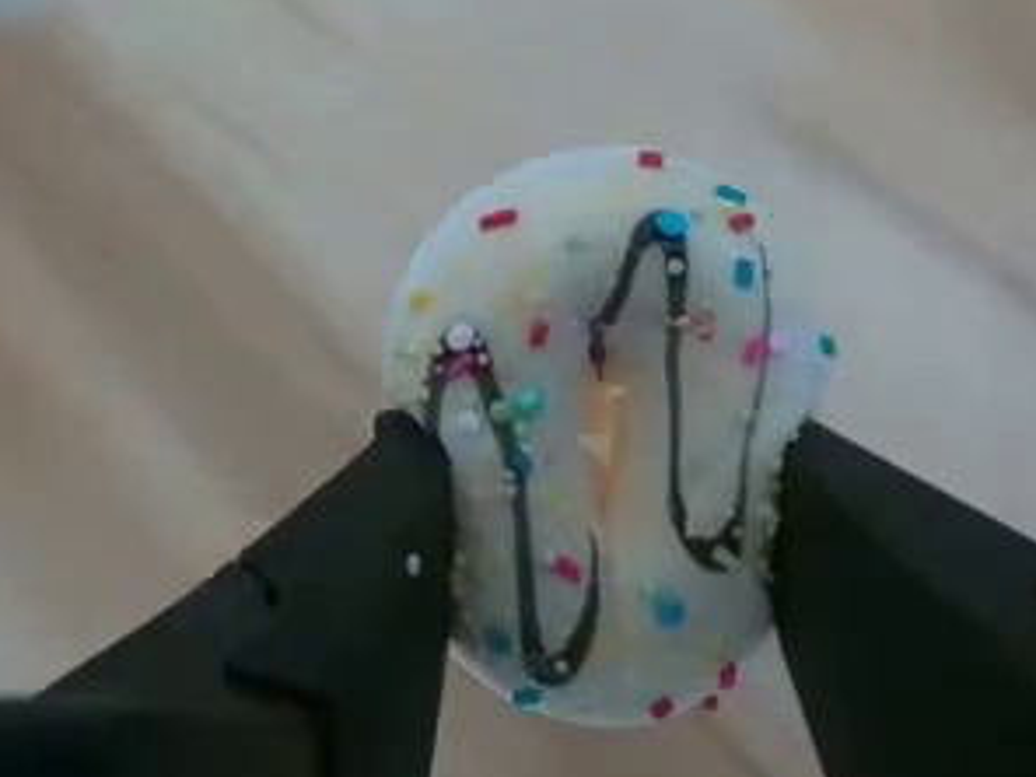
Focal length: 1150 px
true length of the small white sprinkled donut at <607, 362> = 0.050 m
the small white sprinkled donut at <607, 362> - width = 0.035 m
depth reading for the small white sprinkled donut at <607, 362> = 0.098 m
